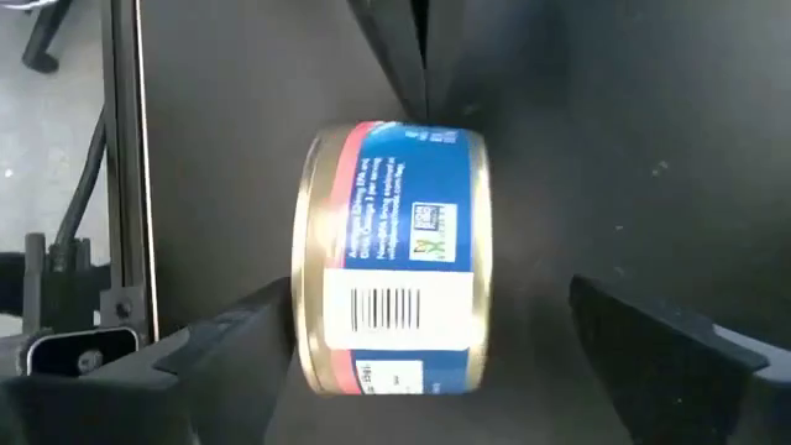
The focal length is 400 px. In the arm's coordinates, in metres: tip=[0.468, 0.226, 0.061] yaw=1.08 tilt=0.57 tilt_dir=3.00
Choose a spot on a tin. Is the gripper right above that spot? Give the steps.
Tin: at (394, 252)
Spot straight below the gripper: (440, 292)
Offset right in the image ≈ -0.006 m
Offset up in the image ≈ 0.008 m
Image right, in the arm's axes = (cos(yaw), sin(yaw)) = (cos(1.08), sin(1.08)) = (0.471, 0.882)
Image up, in the arm's axes = (-sin(yaw), cos(yaw)) = (-0.882, 0.471)
Move = offset right × image right + offset up × image up = -0.006 × (0.471, 0.882) + 0.008 × (-0.882, 0.471) = (-0.010, -0.002) m
Target = tip + move = (0.468, 0.226) + (-0.010, -0.002) = (0.458, 0.224) m
Length of the move = √((-0.010)² + (-0.002)²) = 0.010 m
Lined up (within 0.02 m)? 0.010 < 0.02, so yes
